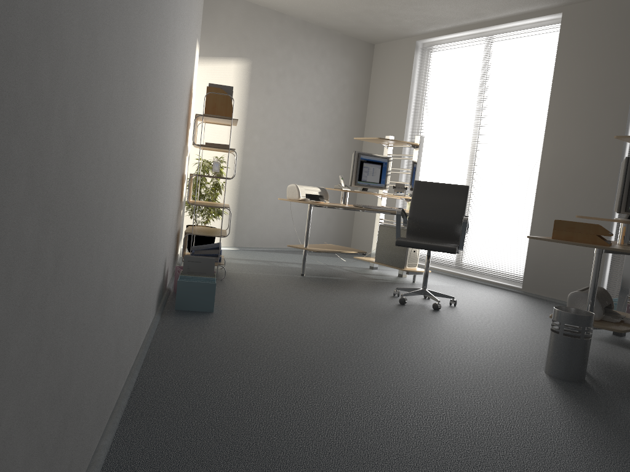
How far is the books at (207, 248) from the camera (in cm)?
492.3
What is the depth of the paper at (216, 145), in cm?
495.0
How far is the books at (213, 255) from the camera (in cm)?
493.0
